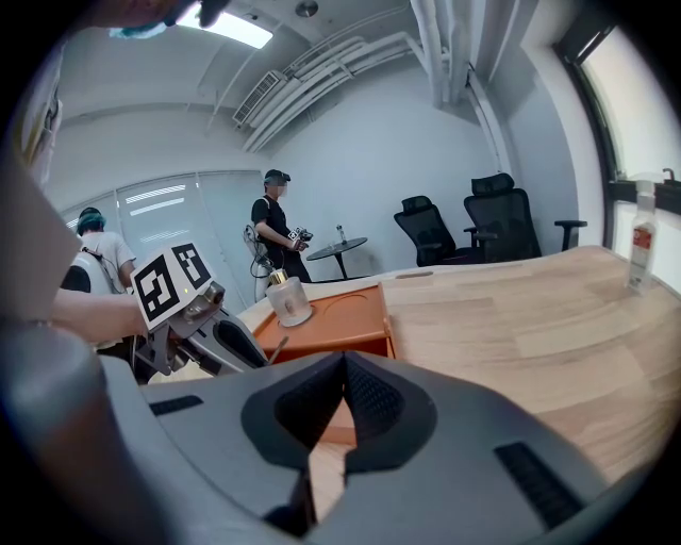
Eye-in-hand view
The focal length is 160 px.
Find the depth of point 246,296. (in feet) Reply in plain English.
Approximately 7 ft.

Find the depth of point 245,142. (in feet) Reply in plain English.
Approximately 7 ft.

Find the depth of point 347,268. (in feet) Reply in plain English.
Approximately 8 ft.

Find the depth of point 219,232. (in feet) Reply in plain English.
Approximately 6 ft.

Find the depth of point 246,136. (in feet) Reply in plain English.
Approximately 7 ft.

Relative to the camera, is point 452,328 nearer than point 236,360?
no

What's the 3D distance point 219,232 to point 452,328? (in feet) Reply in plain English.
About 8 ft, straight-line.

